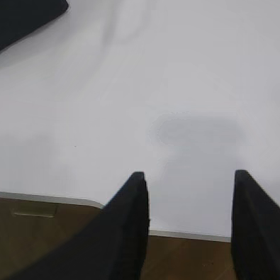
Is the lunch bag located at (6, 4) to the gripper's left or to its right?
left
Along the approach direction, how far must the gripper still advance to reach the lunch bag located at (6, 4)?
351 mm
